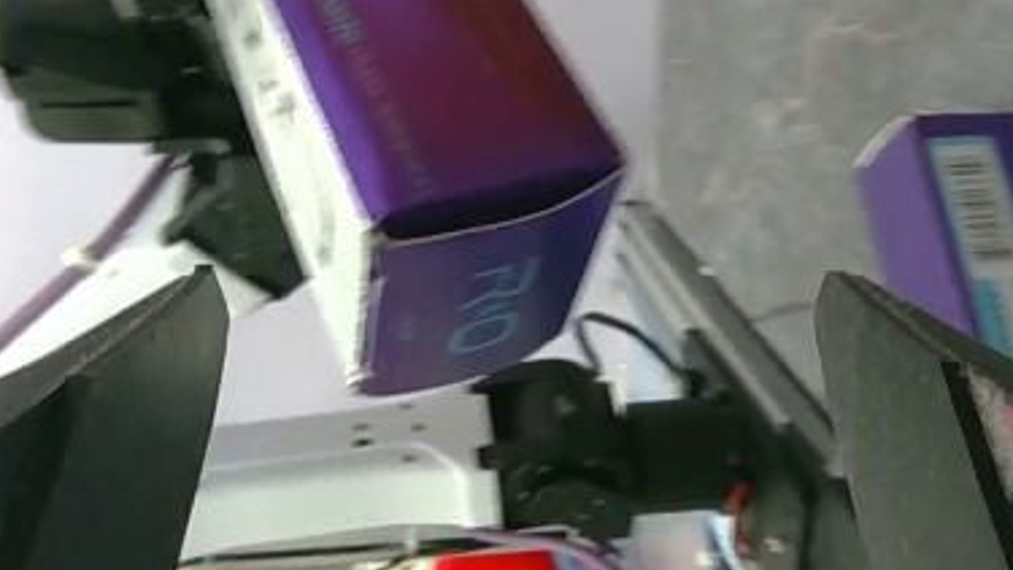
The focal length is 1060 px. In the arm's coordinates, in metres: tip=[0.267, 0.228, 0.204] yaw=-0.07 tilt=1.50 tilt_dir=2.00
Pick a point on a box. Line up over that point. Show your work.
Box: at (441, 160)
Where the gripper would land: (522, 295)
Gap right in the image: about 0.014 m (measured parallel to the ground, though from here the point appears left of the landing spot)
Gap up in the image: about 0.017 m
Image right, in the arm's axes = (cos(yaw), sin(yaw)) = (cos(-0.07), sin(-0.07)) = (0.998, -0.070)
Image up, in the arm's axes = (-sin(yaw), cos(yaw)) = (0.070, 0.998)
Move = gap right * image right + gap up * image up = 0.014 * (0.998, -0.070) + 0.017 * (0.070, 0.998) = (0.015, 0.016) m
New position = tip + move = (0.267, 0.228) + (0.015, 0.016) = (0.282, 0.244) m
Distance to move = sqrt(0.015^2 + 0.016^2) = 0.022 m
Lined up before the move (within 0.02 m)? 0.022 >= 0.02, so no
